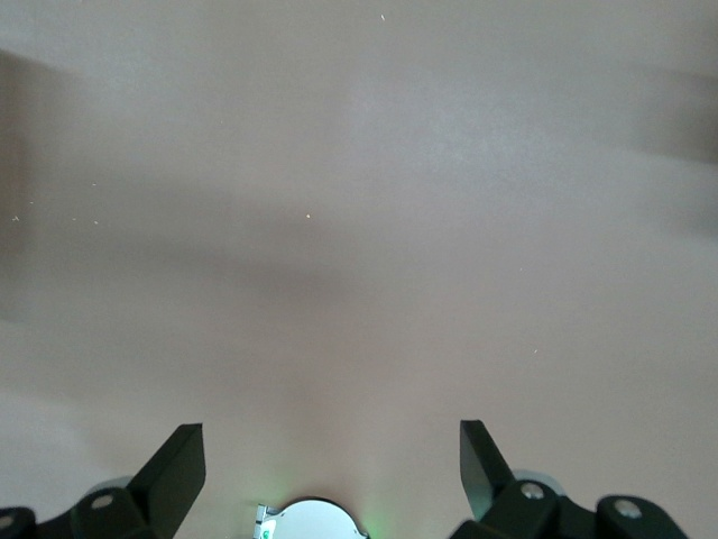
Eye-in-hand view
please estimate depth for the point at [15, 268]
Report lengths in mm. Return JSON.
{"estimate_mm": 658}
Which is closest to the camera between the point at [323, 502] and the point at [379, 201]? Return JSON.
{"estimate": "point at [379, 201]"}
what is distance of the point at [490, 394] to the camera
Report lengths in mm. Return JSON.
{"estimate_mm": 666}
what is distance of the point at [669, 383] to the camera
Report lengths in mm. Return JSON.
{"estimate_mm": 648}
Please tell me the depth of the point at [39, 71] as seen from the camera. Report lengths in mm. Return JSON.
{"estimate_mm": 589}
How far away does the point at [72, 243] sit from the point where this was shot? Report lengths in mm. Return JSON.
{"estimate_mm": 644}
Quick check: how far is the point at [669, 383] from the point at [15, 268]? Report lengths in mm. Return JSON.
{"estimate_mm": 1009}
